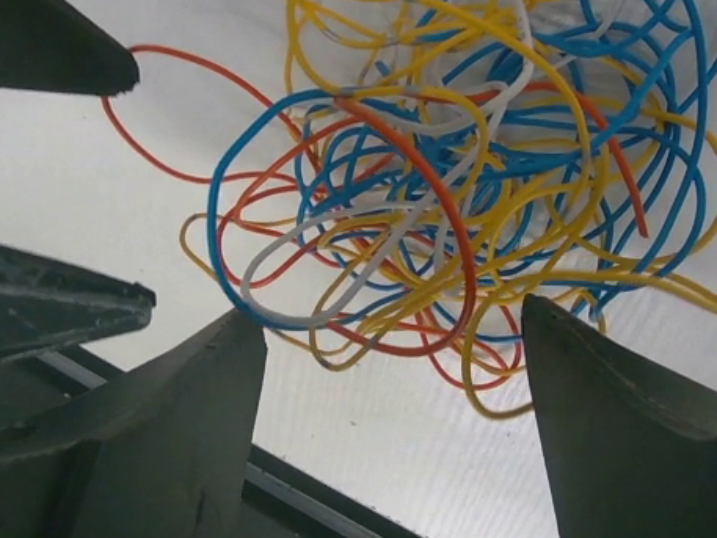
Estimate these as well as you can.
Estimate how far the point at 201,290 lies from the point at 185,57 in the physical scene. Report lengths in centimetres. About 9 cm
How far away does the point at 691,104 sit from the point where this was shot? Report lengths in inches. About 6 in
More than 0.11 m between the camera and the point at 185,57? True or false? True
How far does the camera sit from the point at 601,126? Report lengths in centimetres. About 15 cm
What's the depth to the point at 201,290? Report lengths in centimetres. About 25 cm
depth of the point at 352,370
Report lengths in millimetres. About 236 mm
